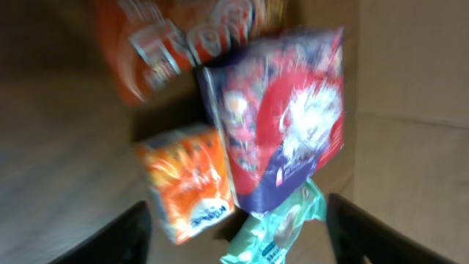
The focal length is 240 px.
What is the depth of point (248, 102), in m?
0.14
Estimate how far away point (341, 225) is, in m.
0.07
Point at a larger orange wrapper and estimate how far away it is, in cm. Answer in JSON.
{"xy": [183, 40], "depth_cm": 12.5}
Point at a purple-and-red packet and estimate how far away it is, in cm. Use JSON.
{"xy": [282, 125], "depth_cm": 15.9}
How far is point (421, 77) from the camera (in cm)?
30.5
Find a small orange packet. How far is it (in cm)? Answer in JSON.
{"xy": [186, 192], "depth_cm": 15.5}
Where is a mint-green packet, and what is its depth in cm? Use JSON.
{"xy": [282, 229], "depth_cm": 23.5}
